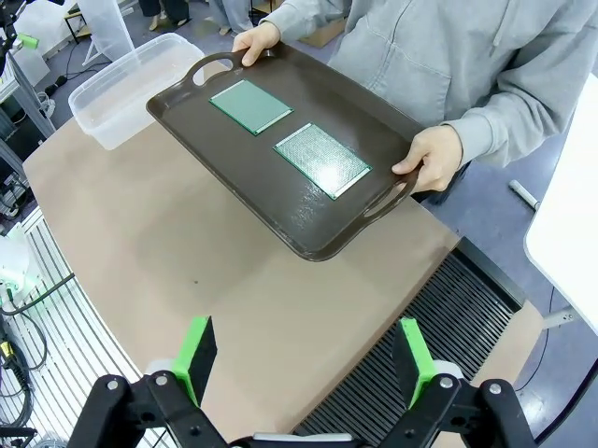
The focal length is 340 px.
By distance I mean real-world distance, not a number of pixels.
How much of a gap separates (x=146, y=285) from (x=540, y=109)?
29.65 inches

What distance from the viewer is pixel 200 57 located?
688 millimetres

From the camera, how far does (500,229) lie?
1.575 meters

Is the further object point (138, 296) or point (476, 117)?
point (138, 296)

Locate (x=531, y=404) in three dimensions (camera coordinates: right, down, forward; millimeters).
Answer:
(1128, 838, 1189)

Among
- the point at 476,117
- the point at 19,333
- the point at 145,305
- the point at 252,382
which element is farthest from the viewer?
the point at 19,333

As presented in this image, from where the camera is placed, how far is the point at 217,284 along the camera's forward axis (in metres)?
0.571

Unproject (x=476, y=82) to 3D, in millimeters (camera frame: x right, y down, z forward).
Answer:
(296, -251, 466)

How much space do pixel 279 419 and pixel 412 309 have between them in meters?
0.288

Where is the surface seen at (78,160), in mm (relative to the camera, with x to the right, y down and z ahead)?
(-531, -174, 672)

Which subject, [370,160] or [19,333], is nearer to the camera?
[370,160]

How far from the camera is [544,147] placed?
6.012 feet

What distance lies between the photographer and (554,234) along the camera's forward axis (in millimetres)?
618

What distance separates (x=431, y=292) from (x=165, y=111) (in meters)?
0.550

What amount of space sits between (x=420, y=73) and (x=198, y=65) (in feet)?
1.235

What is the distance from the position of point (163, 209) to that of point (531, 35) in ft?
2.358

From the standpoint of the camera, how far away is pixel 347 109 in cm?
51.3

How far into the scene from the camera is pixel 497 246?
60.40 inches

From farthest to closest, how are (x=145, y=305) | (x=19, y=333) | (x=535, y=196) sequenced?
(x=535, y=196) > (x=19, y=333) > (x=145, y=305)

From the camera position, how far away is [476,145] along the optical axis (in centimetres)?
43.7

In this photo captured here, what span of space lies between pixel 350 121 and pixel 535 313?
0.527 metres

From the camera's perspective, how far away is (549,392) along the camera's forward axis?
1.204 m

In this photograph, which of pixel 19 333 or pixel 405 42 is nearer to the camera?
pixel 405 42
